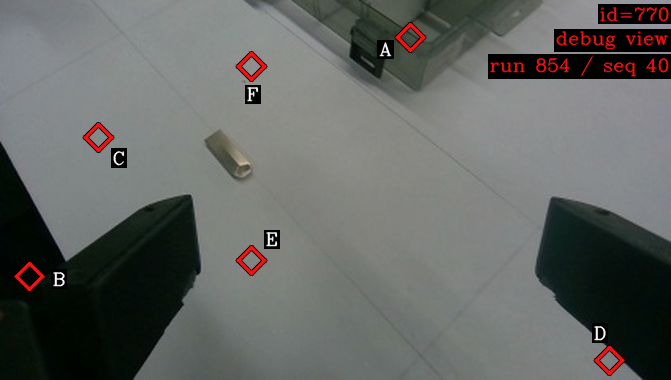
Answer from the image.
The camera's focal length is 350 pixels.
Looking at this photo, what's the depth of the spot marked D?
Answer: 16 cm
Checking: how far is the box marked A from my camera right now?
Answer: 19 cm
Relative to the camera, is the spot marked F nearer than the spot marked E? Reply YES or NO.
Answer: NO
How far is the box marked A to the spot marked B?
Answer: 26 cm
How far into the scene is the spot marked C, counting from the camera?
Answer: 22 cm
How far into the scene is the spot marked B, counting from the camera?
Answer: 20 cm
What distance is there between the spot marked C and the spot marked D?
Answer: 31 cm
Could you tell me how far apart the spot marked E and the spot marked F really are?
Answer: 14 cm
